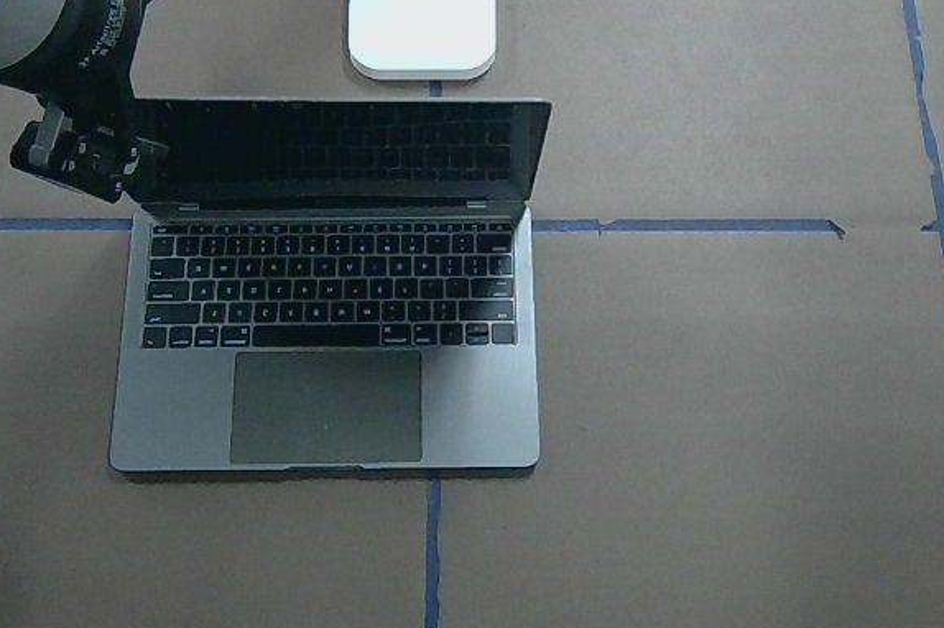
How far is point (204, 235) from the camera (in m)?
0.886
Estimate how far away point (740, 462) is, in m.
0.830
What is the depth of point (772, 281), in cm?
88.6
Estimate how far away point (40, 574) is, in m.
0.797
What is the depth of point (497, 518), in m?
0.818
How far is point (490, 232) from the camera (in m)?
0.889
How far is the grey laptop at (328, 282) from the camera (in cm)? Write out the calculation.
Actual span: about 31.0 cm
Edge pixels: (124, 282), (533, 282)
Span in pixels = 533 - 124 = 409 px
Focal length: about 1150 px
Distance from the camera = focal length * actual span / span in pixels = 1150 * 31.0 / 409 = 87.2 cm
